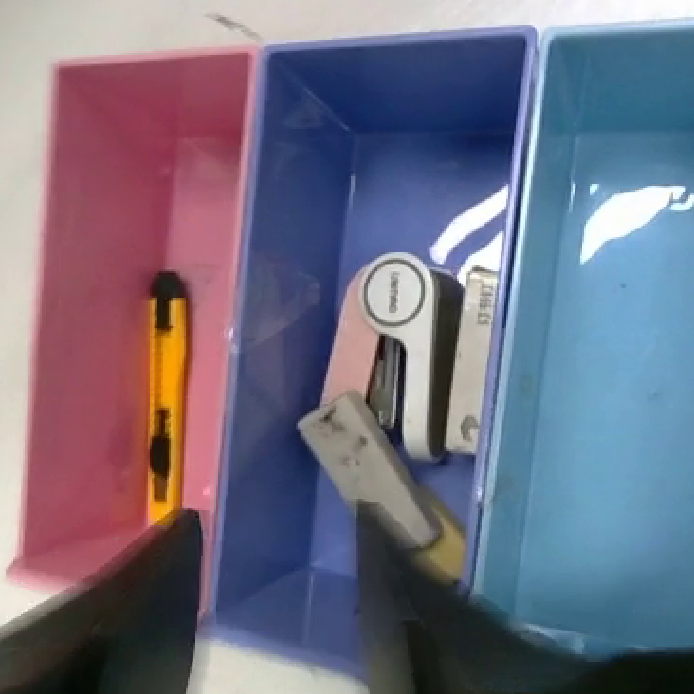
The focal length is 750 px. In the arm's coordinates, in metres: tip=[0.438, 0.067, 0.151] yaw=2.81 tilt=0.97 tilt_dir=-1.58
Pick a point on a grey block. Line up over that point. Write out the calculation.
Grey block: pixel (368, 461)
Going straight down, the gripper lands at: (420, 491)
Error right in the image ≈ -0.013 m
Error up in the image ≈ 0.010 m
Image right, in the arm's axes = (cos(yaw), sin(yaw)) = (cos(2.81), sin(2.81)) = (-0.946, 0.326)
Image up, in the arm's axes = (-sin(yaw), cos(yaw)) = (-0.326, -0.946)
Move = error right × image right + error up × image up = -0.013 × (-0.946, 0.326) + 0.010 × (-0.326, -0.946) = (0.009, -0.014) m
Goal = tip + move = (0.438, 0.067) + (0.009, -0.014) = (0.447, 0.053) m
Distance to move = √(0.009² + (-0.014)²) = 0.017 m
Lined up before moving (within 0.02 m)? 0.017 < 0.02, so yes
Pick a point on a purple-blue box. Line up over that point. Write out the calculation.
Purple-blue box: pixel (302, 230)
Going straight down, the gripper lands at: (420, 491)
Error right in the image ≈ -0.031 m
Error up in the image ≈ 0.083 m
Image right, in the arm's axes = (cos(yaw), sin(yaw)) = (cos(2.81), sin(2.81)) = (-0.946, 0.326)
Image up, in the arm's axes = (-sin(yaw), cos(yaw)) = (-0.326, -0.946)
Move = error right × image right + error up × image up = -0.031 × (-0.946, 0.326) + 0.083 × (-0.326, -0.946) = (0.002, -0.089) m
Goal = tip + move = (0.438, 0.067) + (0.002, -0.089) = (0.440, -0.022) m
Distance to move = √(0.002² + (-0.089)²) = 0.089 m
Lined up before moving (within 0.02 m)? 0.089 ≥ 0.02, so no
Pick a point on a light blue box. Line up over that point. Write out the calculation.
Light blue box: pixel (681, 325)
Going straight down, the gripper lands at: (420, 491)
Error right in the image ≈ 0.077 m
Error up in the image ≈ 0.051 m
Image right, in the arm's axes = (cos(yaw), sin(yaw)) = (cos(2.81), sin(2.81)) = (-0.946, 0.326)
Image up, in the arm's axes = (-sin(yaw), cos(yaw)) = (-0.326, -0.946)
Move = error right × image right + error up × image up = 0.077 × (-0.946, 0.326) + 0.051 × (-0.326, -0.946) = (-0.089, -0.023) m
Goal = tip + move = (0.438, 0.067) + (-0.089, -0.023) = (0.349, 0.044) m
Distance to move = √((-0.089)² + (-0.023)²) = 0.092 m
Lined up before moving (within 0.02 m)? 0.092 ≥ 0.02, so no
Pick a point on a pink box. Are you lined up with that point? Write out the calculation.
Pink box: pixel (103, 249)
Going straight down, the gripper lands at: (420, 491)
Error right in the image ≈ -0.104 m
Error up in the image ≈ 0.084 m
Image right, in the arm's axes = (cos(yaw), sin(yaw)) = (cos(2.81), sin(2.81)) = (-0.946, 0.326)
Image up, in the arm's axes = (-sin(yaw), cos(yaw)) = (-0.326, -0.946)
Move = error right × image right + error up × image up = -0.104 × (-0.946, 0.326) + 0.084 × (-0.326, -0.946) = (0.071, -0.113) m
Goal = tip + move = (0.438, 0.067) + (0.071, -0.113) = (0.509, -0.046) m
Distance to move = √(0.071² + (-0.113)²) = 0.133 m
Lined up (within 0.02 m)? 0.133 ≥ 0.02, so no
